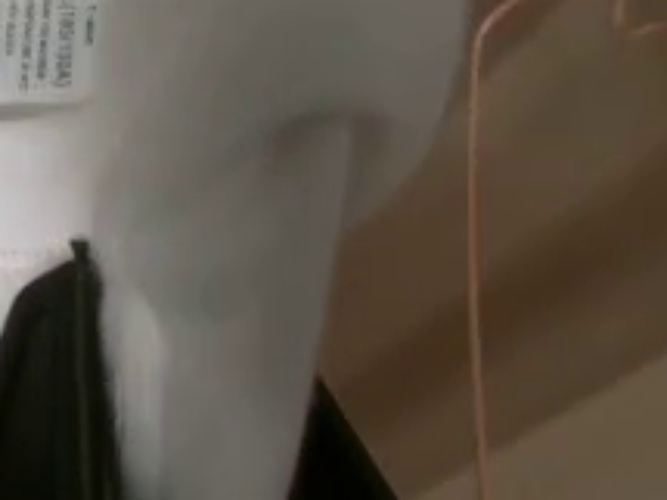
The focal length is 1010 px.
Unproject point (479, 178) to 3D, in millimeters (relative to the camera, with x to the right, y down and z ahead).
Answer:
(86, -43, 682)

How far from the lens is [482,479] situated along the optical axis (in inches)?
29.73

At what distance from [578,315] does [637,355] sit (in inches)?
1.62

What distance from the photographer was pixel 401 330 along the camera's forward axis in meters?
0.759

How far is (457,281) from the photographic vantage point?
0.717 m

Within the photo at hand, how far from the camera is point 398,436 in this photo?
0.808 meters

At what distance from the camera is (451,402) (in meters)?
0.763

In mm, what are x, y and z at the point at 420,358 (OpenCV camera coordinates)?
(59, 79, 763)

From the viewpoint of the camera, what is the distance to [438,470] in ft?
2.624

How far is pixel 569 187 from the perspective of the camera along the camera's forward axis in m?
0.653

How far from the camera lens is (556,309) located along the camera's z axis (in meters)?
0.691

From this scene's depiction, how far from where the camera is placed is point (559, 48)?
0.622 meters

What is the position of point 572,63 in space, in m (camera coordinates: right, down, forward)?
(0.126, -0.102, 0.623)
